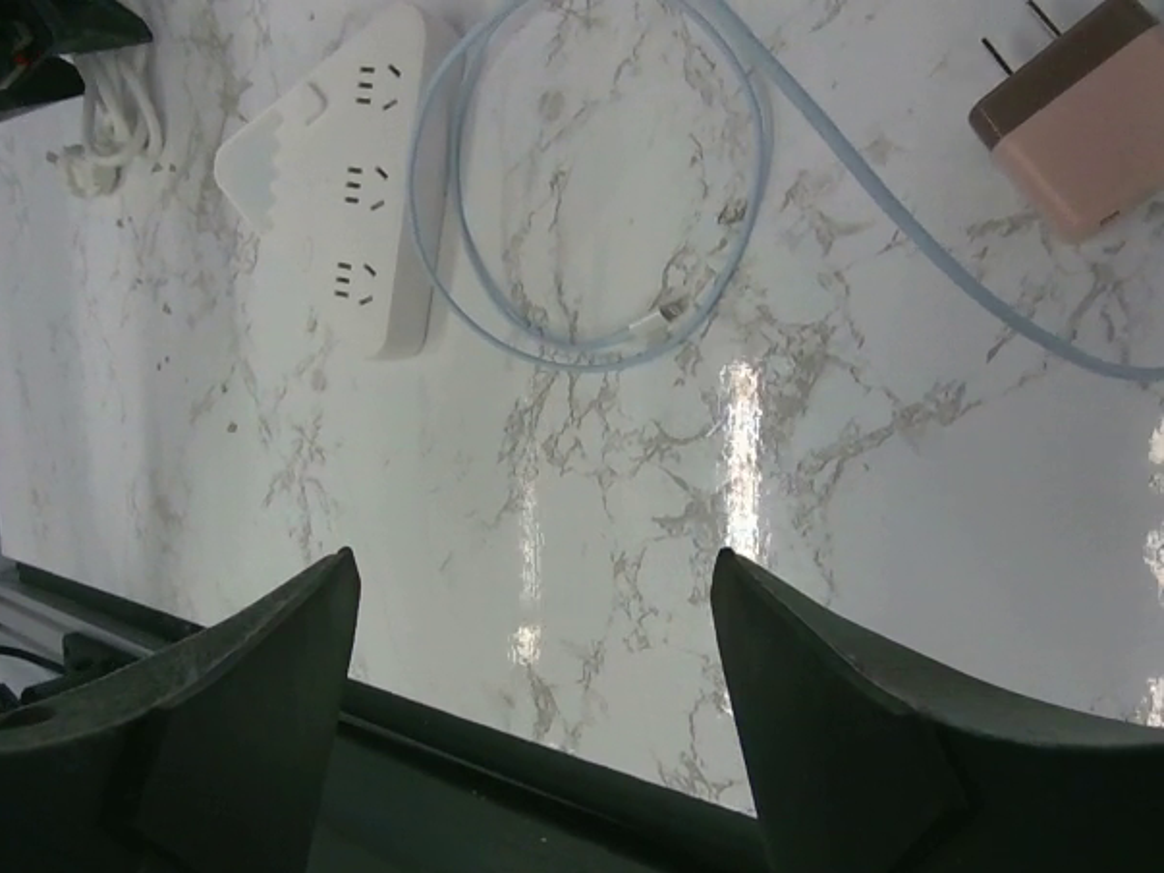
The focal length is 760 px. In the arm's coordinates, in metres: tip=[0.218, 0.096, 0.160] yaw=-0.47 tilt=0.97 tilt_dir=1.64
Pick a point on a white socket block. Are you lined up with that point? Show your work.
White socket block: at (311, 172)
Going straight down, the gripper lands at: (790, 494)
Error right in the picture ≈ -0.204 m
Error up in the picture ≈ 0.139 m
Picture right, in the arm's axes = (cos(yaw), sin(yaw)) = (cos(-0.47), sin(-0.47)) = (0.892, -0.453)
Picture up, in the arm's axes = (-sin(yaw), cos(yaw)) = (0.453, 0.892)
Move = error right × picture right + error up × picture up = -0.204 × (0.892, -0.453) + 0.139 × (0.453, 0.892) = (-0.119, 0.216) m
Goal = tip + move = (0.218, 0.096) + (-0.119, 0.216) = (0.099, 0.312) m
Length of the move = √((-0.119)² + 0.216²) = 0.247 m
Lined up (within 0.02 m)? 0.247 ≥ 0.02, so no
